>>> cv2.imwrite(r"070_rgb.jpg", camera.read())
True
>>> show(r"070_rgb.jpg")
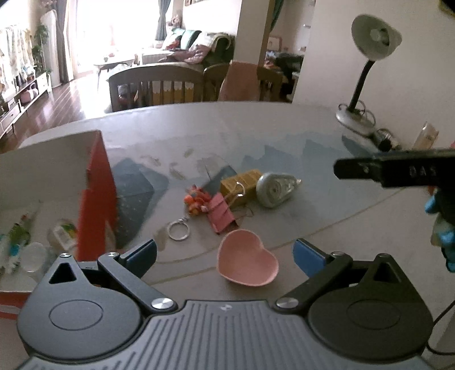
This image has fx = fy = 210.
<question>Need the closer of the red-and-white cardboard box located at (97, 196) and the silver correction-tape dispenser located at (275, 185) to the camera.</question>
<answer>The red-and-white cardboard box</answer>
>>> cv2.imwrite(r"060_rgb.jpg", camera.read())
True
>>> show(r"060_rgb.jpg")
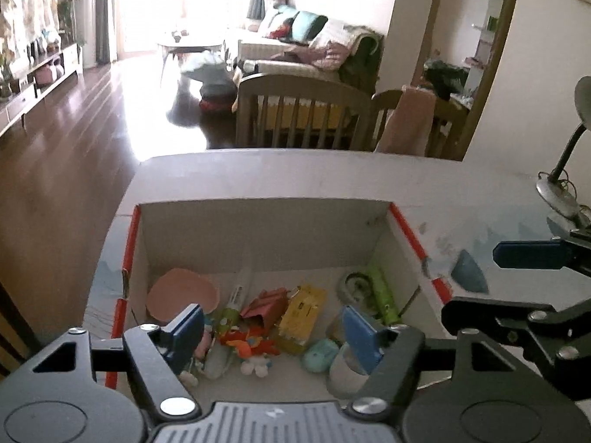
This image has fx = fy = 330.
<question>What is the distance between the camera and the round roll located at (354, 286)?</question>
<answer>38.3 centimeters</answer>
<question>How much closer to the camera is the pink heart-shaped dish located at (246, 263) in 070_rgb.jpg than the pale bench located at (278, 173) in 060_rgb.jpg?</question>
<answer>33.5 centimeters</answer>
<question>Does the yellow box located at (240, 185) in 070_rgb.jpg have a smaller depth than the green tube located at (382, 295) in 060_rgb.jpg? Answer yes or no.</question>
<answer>Yes</answer>
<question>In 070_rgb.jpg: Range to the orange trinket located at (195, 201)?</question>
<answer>30.2 centimeters</answer>
